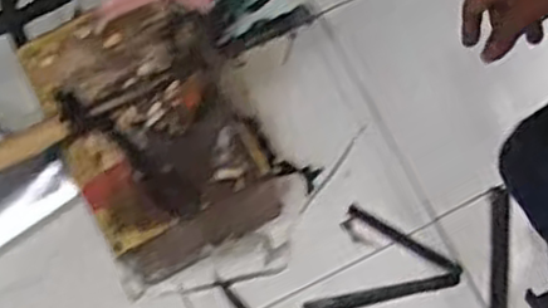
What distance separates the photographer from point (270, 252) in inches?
53.01

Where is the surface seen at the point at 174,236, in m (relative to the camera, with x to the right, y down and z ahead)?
(-0.133, 0.110, 1.164)

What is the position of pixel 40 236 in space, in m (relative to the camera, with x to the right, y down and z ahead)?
(-0.363, 0.129, 1.368)

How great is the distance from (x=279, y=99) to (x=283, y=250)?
0.240m

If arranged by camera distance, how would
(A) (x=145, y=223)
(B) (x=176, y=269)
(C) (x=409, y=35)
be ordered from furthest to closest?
(C) (x=409, y=35) → (B) (x=176, y=269) → (A) (x=145, y=223)

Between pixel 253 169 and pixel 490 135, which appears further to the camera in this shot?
pixel 490 135

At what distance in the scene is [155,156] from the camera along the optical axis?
1.152 metres

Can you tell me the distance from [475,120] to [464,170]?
8.6 cm

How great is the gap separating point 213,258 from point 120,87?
0.994ft

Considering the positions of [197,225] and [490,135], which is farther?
[490,135]

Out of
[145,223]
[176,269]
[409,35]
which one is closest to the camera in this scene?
[145,223]

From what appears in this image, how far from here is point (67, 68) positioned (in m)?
1.225

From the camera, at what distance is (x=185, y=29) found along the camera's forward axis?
0.862m

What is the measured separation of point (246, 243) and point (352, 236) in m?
0.165

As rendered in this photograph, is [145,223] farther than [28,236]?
No

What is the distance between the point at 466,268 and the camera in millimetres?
1333

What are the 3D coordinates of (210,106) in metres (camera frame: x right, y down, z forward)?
(-0.085, -0.064, 1.159)

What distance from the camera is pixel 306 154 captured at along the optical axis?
137.9cm

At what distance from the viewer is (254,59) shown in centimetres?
139.2

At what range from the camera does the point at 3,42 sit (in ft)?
4.835

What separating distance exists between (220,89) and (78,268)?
410mm

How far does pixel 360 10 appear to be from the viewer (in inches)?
57.33

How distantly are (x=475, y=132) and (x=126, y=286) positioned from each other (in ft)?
1.976
